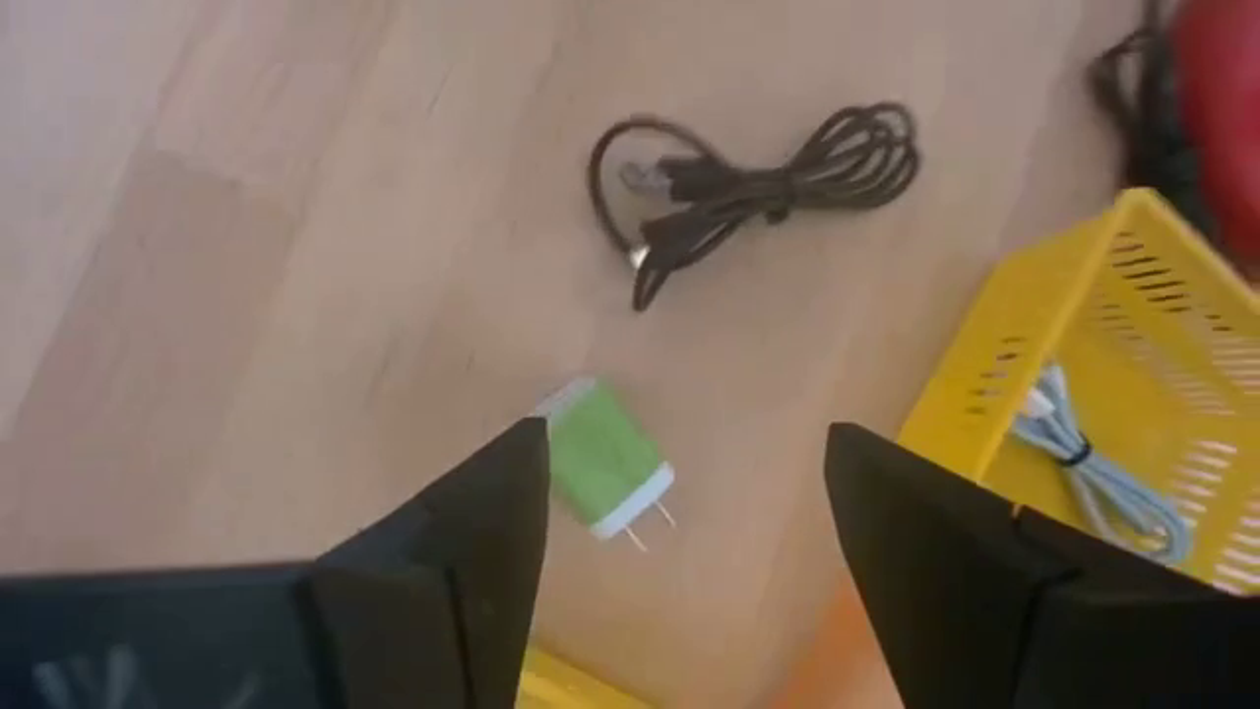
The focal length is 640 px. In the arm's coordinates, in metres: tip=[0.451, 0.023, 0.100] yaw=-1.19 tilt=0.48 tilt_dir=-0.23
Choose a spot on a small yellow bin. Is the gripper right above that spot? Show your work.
Small yellow bin: at (1117, 302)
Spot straight below the gripper: (590, 426)
Error right in the image ≈ 0.205 m
Error up in the image ≈ 0.042 m
Image right, in the arm's axes = (cos(yaw), sin(yaw)) = (cos(-1.19), sin(-1.19)) = (0.372, -0.928)
Image up, in the arm's axes = (-sin(yaw), cos(yaw)) = (0.928, 0.372)
Move = error right * image right + error up * image up = 0.205 * (0.372, -0.928) + 0.042 * (0.928, 0.372) = (0.115, -0.175) m
New position = tip + move = (0.451, 0.023) + (0.115, -0.175) = (0.566, -0.152) m
Length of the move = sqrt(0.115^2 + (-0.175)^2) = 0.209 m
Lined up (within 0.02 m)? 0.209 >= 0.02, so no
